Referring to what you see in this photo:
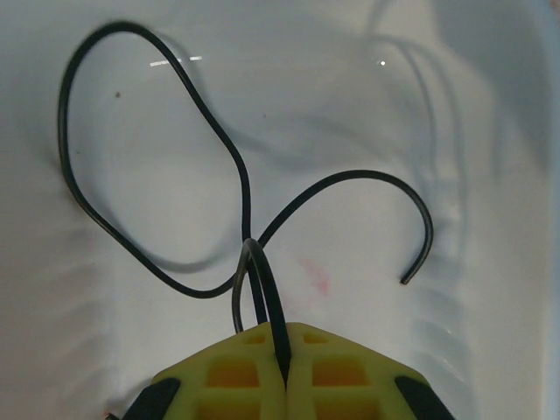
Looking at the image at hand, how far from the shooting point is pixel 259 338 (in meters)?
0.08

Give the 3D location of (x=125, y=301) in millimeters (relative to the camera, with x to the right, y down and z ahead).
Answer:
(-68, 38, 148)

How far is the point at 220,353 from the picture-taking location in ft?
0.24

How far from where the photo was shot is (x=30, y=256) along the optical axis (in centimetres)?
11.2

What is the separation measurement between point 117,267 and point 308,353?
0.11 metres

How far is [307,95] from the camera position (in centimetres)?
13.8

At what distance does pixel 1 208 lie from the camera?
0.331ft

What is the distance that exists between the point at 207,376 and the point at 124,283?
0.10m

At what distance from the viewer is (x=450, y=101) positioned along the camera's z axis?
117mm

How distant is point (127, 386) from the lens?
0.496 feet

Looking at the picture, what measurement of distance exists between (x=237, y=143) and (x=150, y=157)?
3.6 centimetres

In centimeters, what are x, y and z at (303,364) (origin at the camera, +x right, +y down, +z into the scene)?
(0.4, 3.0, 6.8)

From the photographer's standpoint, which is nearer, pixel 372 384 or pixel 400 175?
pixel 372 384

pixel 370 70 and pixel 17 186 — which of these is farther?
pixel 370 70

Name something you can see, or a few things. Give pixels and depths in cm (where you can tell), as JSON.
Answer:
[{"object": "white tray", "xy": [490, 157], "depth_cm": 10.8}, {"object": "black cable", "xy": [245, 185]}]

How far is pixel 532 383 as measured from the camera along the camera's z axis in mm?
97

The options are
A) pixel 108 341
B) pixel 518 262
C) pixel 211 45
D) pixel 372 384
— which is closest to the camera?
pixel 372 384

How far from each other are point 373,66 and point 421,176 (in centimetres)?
4.8
